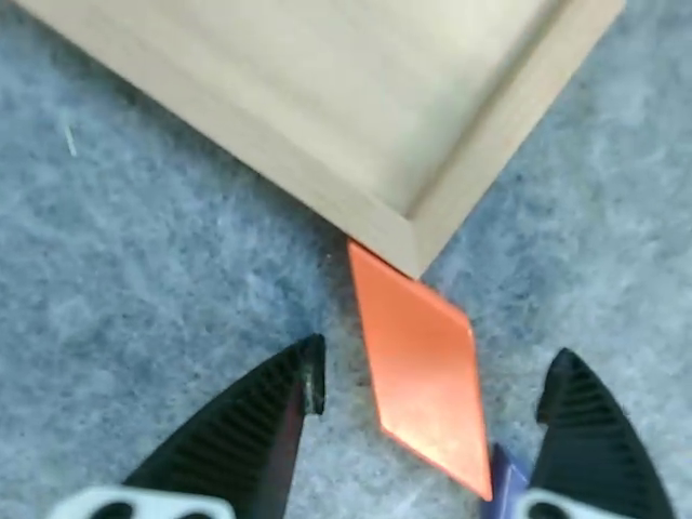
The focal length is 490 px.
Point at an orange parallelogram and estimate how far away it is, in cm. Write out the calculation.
Position in the image: (422, 369)
Edge pixels: (372, 378), (475, 360)
Span in pixels = √((475 - 372)² + (378 - 360)²) = 105 px
True span ≈ 2.4 cm
Depth = focal length × true span / span in pixels = 490 × 2.4 / 105 = 11.2 cm
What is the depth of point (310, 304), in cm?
11.6
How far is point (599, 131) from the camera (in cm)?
11.2
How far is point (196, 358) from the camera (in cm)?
11.7
